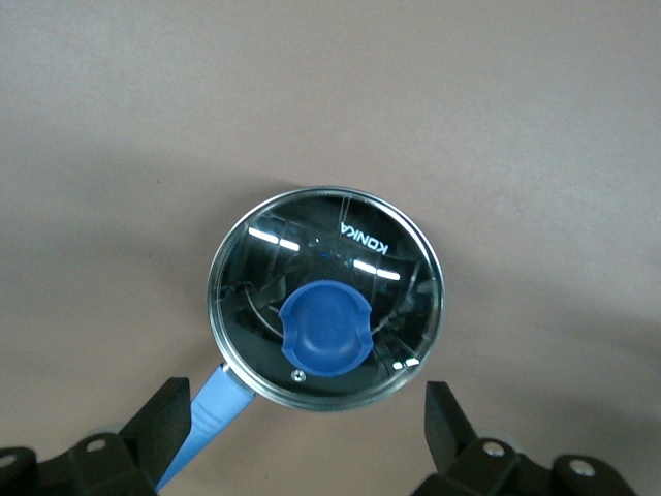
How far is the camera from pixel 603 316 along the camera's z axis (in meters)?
0.38

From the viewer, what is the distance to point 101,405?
39.3 cm

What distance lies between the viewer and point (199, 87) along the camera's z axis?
0.34 metres

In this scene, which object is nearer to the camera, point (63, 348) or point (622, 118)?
point (622, 118)

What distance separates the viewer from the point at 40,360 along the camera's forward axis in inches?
15.06

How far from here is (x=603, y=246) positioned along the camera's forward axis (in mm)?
370

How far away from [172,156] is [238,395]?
20.9cm

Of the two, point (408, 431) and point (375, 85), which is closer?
point (375, 85)

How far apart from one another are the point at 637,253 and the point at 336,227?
299mm

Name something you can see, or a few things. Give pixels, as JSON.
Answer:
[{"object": "glass lid", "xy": [325, 295]}]

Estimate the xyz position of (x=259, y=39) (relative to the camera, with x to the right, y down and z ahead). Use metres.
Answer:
(-0.061, -0.177, 0.330)

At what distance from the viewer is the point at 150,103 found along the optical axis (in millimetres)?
339

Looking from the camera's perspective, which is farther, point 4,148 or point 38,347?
point 38,347

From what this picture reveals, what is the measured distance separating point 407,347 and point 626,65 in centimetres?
30.4

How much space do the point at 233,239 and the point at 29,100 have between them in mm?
231

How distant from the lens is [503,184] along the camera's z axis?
358 millimetres

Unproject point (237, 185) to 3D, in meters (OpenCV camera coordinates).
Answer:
(-0.085, -0.059, 0.354)

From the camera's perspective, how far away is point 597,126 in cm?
34.9
